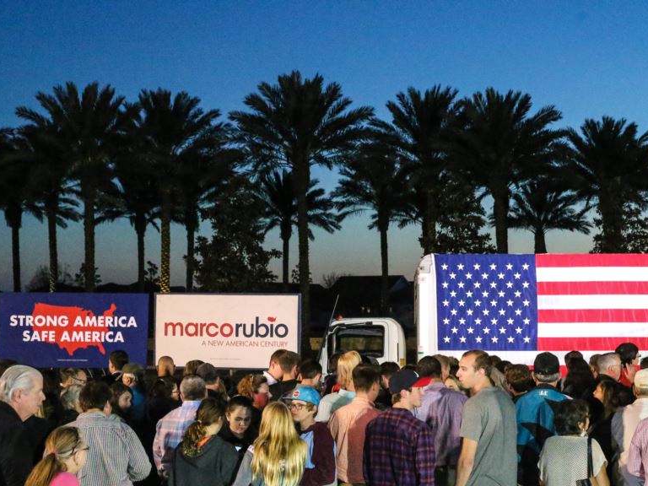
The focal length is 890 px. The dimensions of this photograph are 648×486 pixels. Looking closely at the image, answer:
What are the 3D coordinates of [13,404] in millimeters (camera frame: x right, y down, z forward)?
(-1998, 1038, 5662)

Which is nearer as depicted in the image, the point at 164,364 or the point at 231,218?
the point at 164,364

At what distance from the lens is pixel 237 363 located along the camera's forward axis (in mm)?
15760

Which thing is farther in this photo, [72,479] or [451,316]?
[451,316]

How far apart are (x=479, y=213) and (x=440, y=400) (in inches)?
1151

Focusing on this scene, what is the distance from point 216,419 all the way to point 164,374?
4.55 m

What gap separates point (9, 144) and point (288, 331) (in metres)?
23.7

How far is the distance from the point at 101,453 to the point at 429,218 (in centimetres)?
3158

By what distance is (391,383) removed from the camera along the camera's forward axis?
5995mm

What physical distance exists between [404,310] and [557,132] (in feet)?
122

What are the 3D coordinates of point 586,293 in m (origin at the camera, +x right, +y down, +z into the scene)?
(4.16, 0.80, 14.15)

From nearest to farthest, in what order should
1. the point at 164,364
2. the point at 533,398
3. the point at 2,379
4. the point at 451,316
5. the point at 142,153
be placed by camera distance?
the point at 2,379 < the point at 533,398 < the point at 164,364 < the point at 451,316 < the point at 142,153

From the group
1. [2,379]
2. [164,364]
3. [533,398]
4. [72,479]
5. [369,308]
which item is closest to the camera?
[72,479]

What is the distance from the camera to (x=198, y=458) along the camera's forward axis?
573 centimetres

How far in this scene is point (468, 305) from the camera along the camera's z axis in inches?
551

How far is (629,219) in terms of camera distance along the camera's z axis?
128 ft

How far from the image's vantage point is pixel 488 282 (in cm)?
1407

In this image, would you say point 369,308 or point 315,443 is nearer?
point 315,443

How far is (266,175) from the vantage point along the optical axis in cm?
3402

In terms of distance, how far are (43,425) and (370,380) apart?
7.62ft

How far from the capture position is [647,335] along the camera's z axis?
14283mm

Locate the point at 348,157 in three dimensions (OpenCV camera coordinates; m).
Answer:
(0.89, -3.18, 32.93)

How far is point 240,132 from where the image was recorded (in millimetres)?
32380
